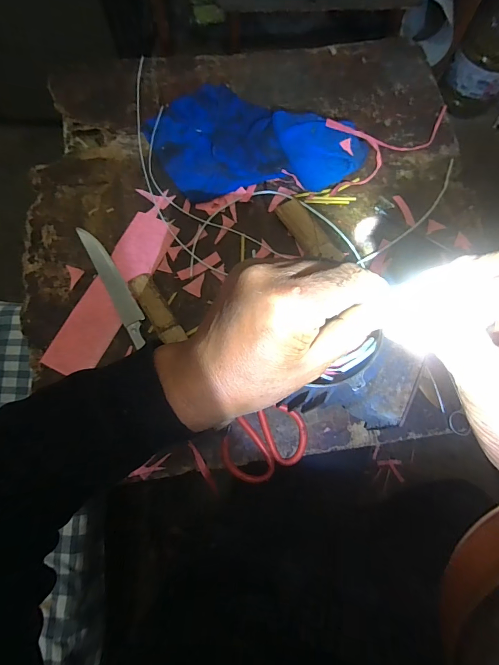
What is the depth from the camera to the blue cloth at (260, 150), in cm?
58.9
